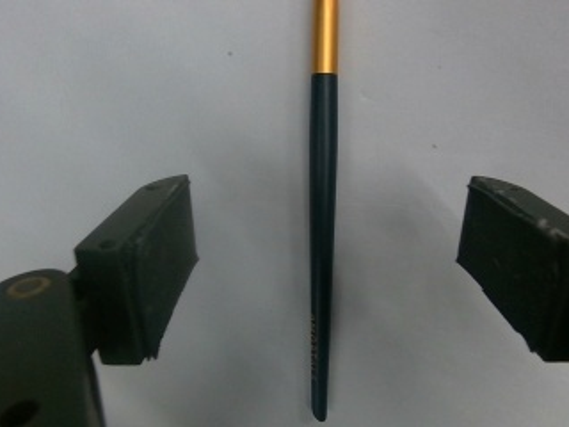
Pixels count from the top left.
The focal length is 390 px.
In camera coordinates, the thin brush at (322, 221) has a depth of 12 centimetres.
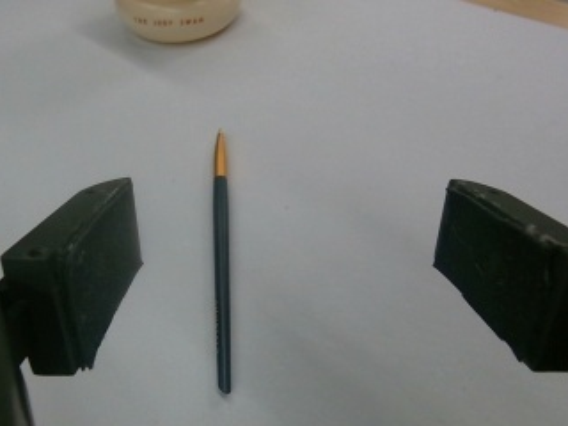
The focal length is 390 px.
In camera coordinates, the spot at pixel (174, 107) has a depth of 25 centimetres.
